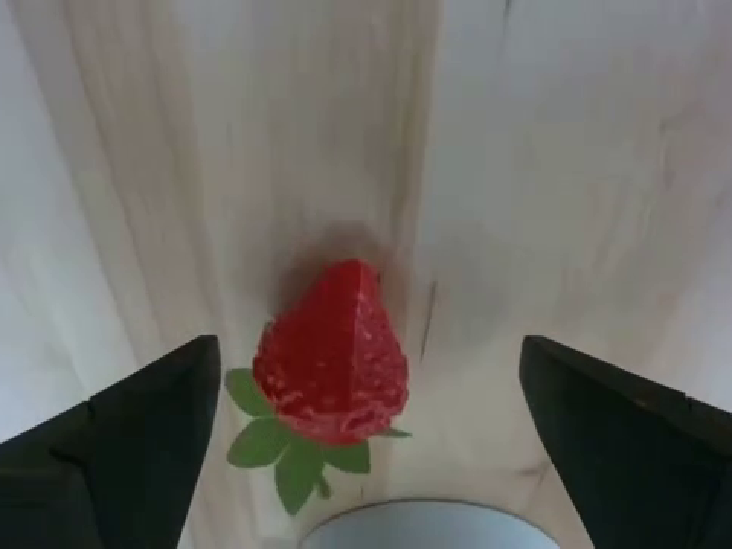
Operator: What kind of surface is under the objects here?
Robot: It is a light-coloured wooden surface with visible grain.
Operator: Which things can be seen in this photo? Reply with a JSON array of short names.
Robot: ["red strawberry with green leaves", "two dark gripper fingers", "pale rounded object at the bottom edge", "wooden surface"]
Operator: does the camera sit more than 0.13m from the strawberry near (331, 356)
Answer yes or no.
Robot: no
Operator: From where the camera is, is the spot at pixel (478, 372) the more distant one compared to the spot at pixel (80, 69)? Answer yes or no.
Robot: yes
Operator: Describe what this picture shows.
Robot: A red strawberry, probably a toy one, with green leaves lies on pale wood, between two dark gripper fingers that reach in from the lower left and lower right. Part of a pale, rounded object shows at the bottom edge. The picture is slightly blurry.
